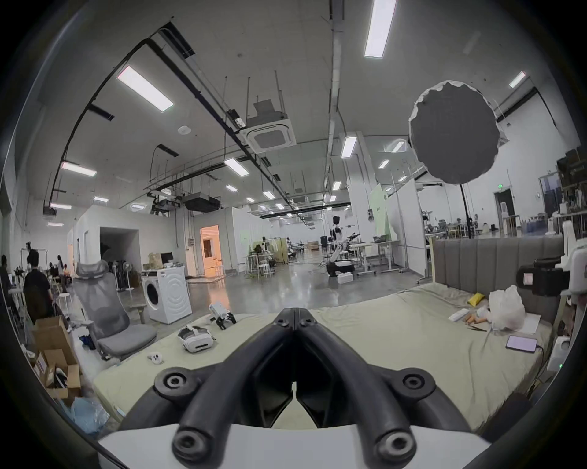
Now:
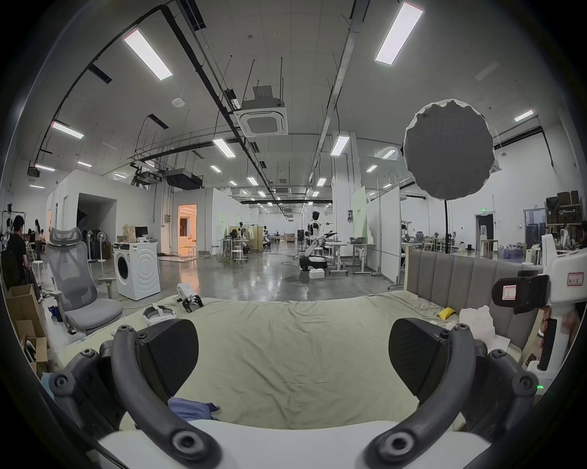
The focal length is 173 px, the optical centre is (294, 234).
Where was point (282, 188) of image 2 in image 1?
[299, 197]
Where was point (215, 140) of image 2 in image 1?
[227, 161]
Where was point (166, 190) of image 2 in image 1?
[186, 215]
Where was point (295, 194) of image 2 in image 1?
[313, 202]
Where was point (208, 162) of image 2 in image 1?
[223, 183]
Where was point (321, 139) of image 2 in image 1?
[329, 143]
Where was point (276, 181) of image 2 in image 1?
[292, 191]
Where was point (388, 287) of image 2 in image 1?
[417, 282]
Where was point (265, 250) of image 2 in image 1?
[290, 261]
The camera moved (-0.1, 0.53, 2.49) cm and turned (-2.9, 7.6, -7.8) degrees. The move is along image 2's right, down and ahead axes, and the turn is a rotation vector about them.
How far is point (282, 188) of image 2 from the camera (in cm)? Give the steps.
Same point in image 1: (299, 197)
Lens distortion: small
With the camera's turn undone = (299, 197) rotated by (2.9, -7.6, 7.8) degrees = (282, 187)
Shift in y = 187 - 188 = -1 px, too small to triangulate
Depth by eye ≈ 814.5 cm
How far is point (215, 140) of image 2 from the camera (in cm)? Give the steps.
Same point in image 1: (227, 161)
Lens distortion: too large to triangulate
Depth by eye ≈ 379.5 cm
